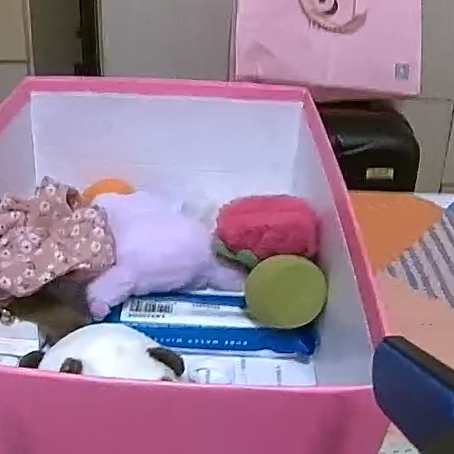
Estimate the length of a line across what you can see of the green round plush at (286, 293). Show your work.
Real size ≈ 4.1 cm
Endpoints: (286, 255), (286, 329)
Size in pixels = 329 − 255 = 74 px
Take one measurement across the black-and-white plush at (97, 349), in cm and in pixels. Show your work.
Real size ≈ 5.5 cm
Endpoints: (52, 345), (179, 357)
Size in pixels = √((179 − 52)² + (357 − 345)²) = 128 px
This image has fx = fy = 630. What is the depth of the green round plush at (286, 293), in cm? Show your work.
Distance = focal length × real size ÷ size in pixels = 630 × 4.1 ÷ 74 = 34.9 cm
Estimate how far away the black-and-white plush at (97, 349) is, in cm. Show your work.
Distance = focal length × real size ÷ size in pixels = 630 × 5.5 ÷ 128 = 27.1 cm
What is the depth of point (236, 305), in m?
0.364
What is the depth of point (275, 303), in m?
0.334
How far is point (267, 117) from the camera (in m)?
0.444
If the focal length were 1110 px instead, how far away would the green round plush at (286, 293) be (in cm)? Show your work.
Distance = focal length × real size ÷ size in pixels = 1110 × 4.1 ÷ 74 = 61.5 cm
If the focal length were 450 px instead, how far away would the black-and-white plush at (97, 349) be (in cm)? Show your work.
Distance = focal length × real size ÷ size in pixels = 450 × 5.5 ÷ 128 = 19.3 cm
